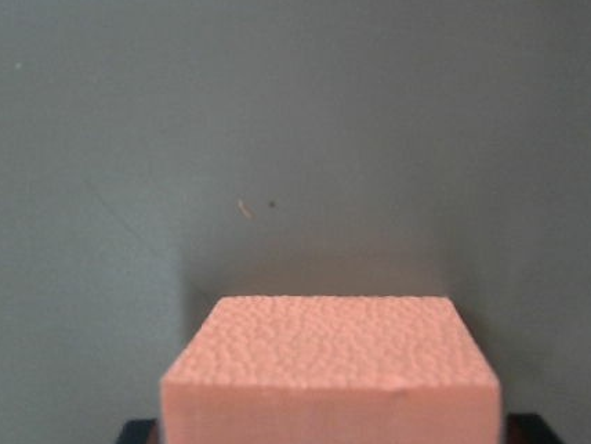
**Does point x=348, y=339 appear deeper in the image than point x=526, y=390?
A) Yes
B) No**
B)

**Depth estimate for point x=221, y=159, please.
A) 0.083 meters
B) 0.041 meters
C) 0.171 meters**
C)

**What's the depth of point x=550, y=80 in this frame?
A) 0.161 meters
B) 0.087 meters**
A)

